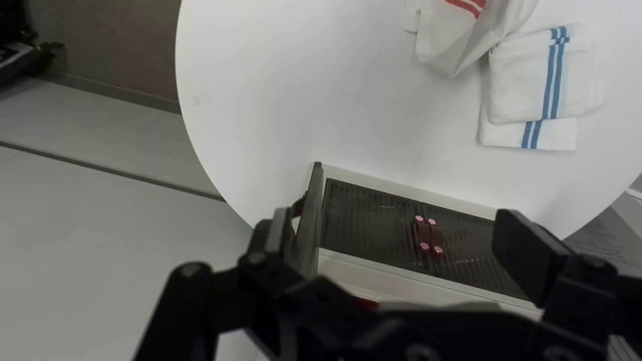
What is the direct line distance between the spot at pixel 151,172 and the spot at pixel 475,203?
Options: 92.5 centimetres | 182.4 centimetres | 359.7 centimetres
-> 92.5 centimetres
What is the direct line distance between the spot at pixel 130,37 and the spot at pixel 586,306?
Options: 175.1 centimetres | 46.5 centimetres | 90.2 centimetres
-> 175.1 centimetres
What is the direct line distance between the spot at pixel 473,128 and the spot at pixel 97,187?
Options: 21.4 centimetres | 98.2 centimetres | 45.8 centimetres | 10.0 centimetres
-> 98.2 centimetres
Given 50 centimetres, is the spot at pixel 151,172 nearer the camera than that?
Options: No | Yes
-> No
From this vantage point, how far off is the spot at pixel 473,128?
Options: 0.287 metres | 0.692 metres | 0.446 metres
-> 0.692 metres
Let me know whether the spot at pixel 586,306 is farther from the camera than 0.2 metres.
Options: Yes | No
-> No
